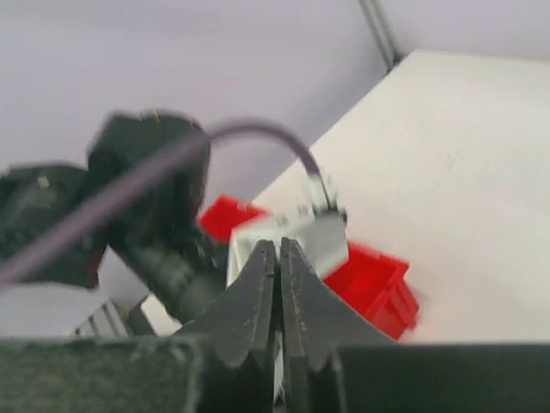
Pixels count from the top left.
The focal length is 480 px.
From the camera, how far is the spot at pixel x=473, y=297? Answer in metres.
about 0.518 m
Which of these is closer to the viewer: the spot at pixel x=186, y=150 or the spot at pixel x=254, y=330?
the spot at pixel x=254, y=330
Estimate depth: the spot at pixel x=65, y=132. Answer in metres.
about 0.730 m
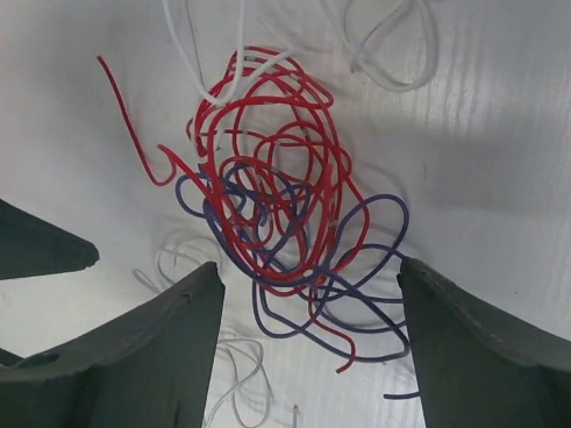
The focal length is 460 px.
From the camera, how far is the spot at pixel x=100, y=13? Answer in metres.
about 0.207 m
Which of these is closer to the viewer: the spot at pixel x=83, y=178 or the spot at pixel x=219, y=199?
the spot at pixel x=219, y=199
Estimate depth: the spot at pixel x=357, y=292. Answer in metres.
about 0.184 m
